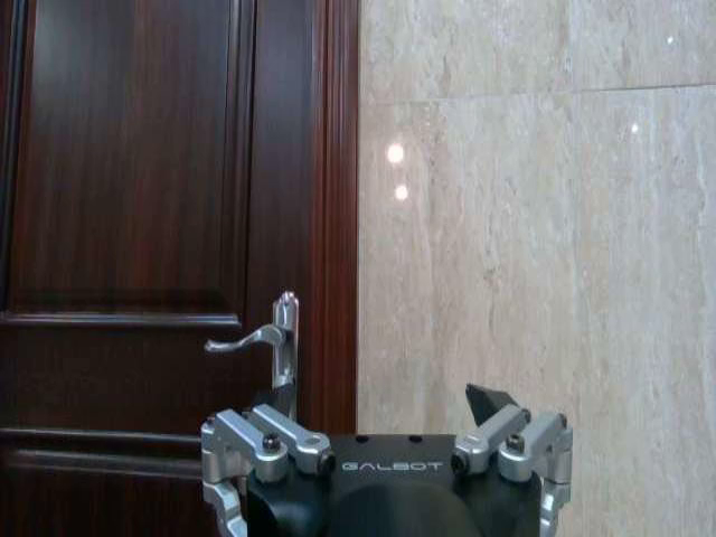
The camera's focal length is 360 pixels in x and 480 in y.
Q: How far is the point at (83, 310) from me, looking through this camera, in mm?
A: 573
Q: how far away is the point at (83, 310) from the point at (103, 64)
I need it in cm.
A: 31.2
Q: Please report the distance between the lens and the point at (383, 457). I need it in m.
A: 0.128
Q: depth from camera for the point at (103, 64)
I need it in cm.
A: 60.3
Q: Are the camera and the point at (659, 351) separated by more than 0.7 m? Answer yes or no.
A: no
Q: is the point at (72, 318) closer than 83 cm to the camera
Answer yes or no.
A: yes
